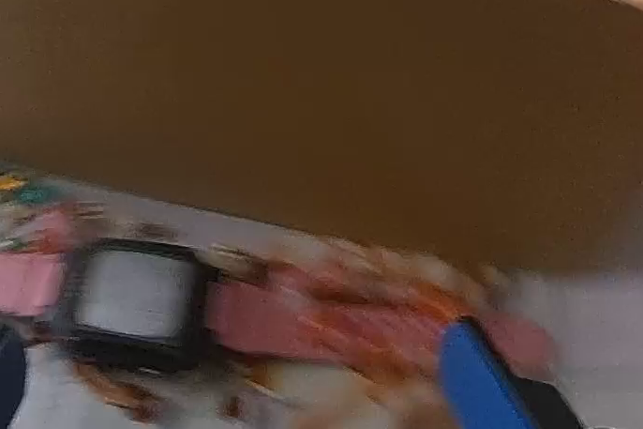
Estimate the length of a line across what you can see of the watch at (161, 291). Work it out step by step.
True size: about 3.4 cm
Opposite edges: (155, 371), (165, 243)
Apparent size = sqrt((165 - 155)^2 + (371 - 243)^2) = 128 px
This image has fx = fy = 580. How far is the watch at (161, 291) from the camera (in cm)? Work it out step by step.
Depth = focal length * true size / apparent size = 580 * 3.4 / 128 = 15.4 cm
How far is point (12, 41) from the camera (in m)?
0.156
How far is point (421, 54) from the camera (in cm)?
12.9
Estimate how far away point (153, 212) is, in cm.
18.2
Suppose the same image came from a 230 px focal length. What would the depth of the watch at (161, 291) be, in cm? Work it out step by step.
Depth = focal length * true size / apparent size = 230 * 3.4 / 128 = 6.1 cm
